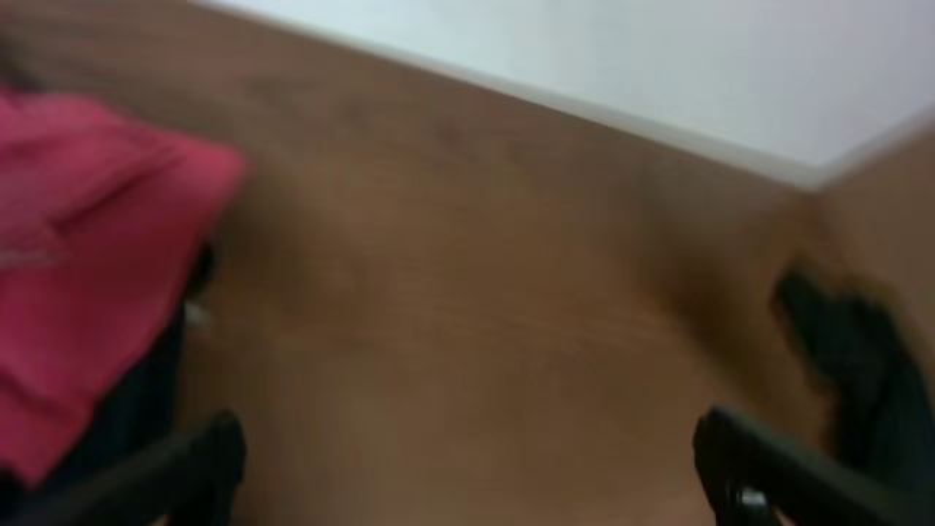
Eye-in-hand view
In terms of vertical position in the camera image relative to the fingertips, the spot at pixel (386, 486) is further down.
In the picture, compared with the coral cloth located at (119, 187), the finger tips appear lower.
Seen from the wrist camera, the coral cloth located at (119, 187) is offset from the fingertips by 17 centimeters left.
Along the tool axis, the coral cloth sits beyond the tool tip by 15 centimeters.
